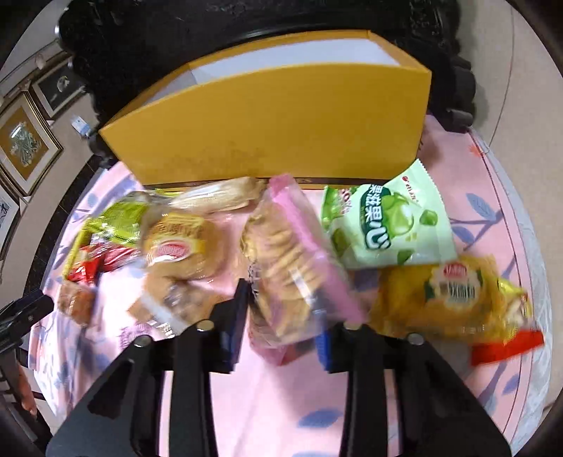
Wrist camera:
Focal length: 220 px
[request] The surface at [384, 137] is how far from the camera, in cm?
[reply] 13.3
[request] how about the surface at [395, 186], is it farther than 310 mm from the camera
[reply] nope
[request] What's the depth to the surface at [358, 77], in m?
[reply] 0.100
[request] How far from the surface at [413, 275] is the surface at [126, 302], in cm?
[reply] 25.7
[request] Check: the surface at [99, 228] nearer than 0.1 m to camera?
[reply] nope
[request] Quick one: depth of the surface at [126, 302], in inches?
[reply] 7.1
